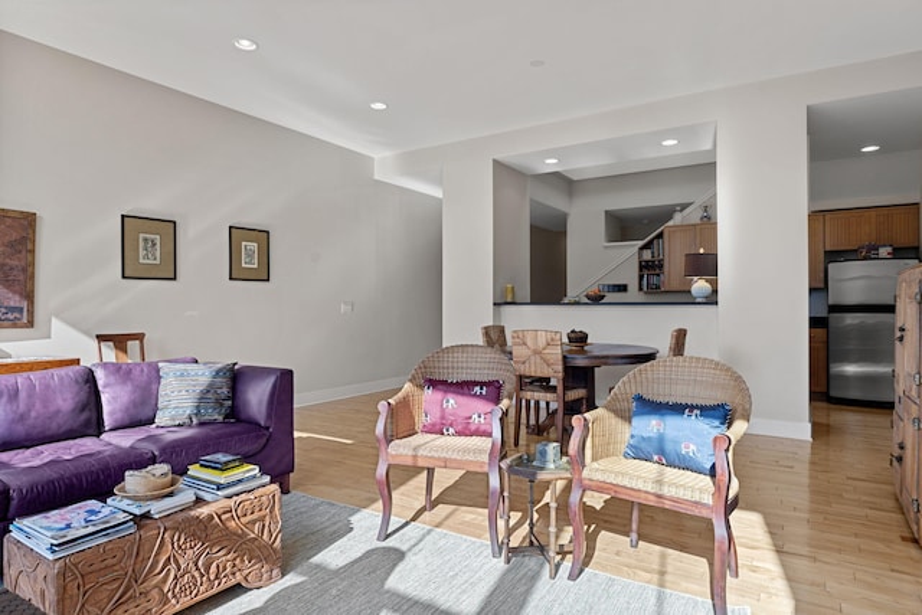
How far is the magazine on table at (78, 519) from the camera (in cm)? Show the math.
Edges: (10, 527), (131, 517)
Actual size ≈ 39.0 cm
Size in the image = √((131 - 10)² + (527 - 517)²) = 121 px
Focal length ≈ 560 px
Distance = focal length · actual size / size in the image = 560 · 39.0 / 121 = 180.5 cm
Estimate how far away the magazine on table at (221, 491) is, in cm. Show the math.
Edges: (182, 484), (270, 481)
Actual size ≈ 34.3 cm
Size in the image = √((270 - 182)² + (484 - 481)²) = 88 px
Distance = focal length · actual size / size in the image = 560 · 34.3 / 88 = 218.3 cm
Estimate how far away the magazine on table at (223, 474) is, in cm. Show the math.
Edges: (186, 473), (259, 472)
Actual size ≈ 28.8 cm
Size in the image = √((259 - 186)² + (473 - 472)²) = 73 px
Distance = focal length · actual size / size in the image = 560 · 28.8 / 73 = 220.9 cm
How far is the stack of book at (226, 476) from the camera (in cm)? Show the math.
Edges: (182, 484), (259, 467)
Actual size ≈ 30.9 cm
Size in the image = √((259 - 182)² + (484 - 467)²) = 79 px
Distance = focal length · actual size / size in the image = 560 · 30.9 / 79 = 219.0 cm
